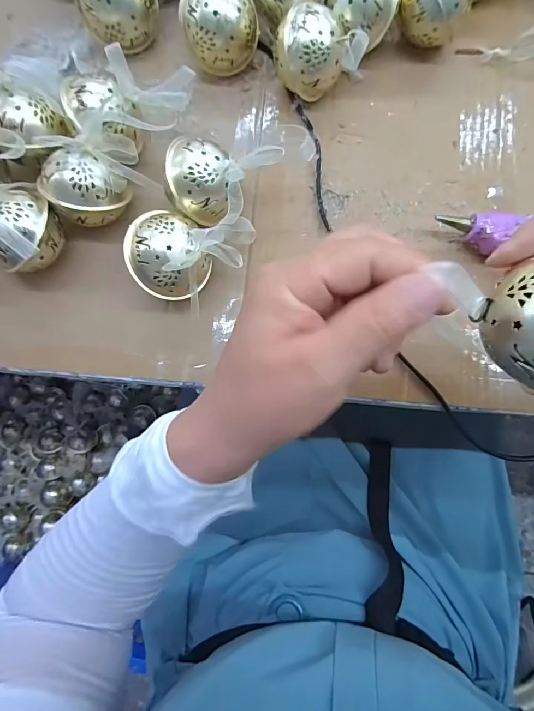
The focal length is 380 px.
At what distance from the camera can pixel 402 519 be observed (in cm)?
39.8

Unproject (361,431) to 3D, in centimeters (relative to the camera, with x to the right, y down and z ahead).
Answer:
(11.5, 9.2, 46.2)

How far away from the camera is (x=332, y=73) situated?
282mm

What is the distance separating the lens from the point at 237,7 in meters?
0.272

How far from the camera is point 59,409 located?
91.9 centimetres

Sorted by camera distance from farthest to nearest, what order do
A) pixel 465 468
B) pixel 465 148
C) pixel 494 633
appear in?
pixel 465 468 > pixel 494 633 > pixel 465 148

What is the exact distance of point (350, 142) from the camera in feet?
1.004

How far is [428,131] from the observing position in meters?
0.303

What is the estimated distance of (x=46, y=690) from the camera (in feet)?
0.626

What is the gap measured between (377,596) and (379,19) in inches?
17.40

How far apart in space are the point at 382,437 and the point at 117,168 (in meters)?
0.391

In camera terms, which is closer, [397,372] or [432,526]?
[397,372]

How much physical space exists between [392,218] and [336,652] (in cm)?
28.5

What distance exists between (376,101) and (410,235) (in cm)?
12.1

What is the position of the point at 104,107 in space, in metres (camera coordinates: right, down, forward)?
(-0.111, -0.171, 0.264)

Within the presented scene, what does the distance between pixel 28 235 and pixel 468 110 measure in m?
0.349

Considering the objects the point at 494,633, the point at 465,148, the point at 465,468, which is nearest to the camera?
the point at 465,148

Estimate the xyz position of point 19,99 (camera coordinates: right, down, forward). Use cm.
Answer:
(-17.0, -17.7, 26.7)

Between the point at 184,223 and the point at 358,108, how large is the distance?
182 mm

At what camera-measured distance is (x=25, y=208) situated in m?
0.263

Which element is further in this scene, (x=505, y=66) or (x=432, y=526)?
(x=432, y=526)

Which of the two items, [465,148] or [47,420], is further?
[47,420]

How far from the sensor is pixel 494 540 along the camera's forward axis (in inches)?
16.43
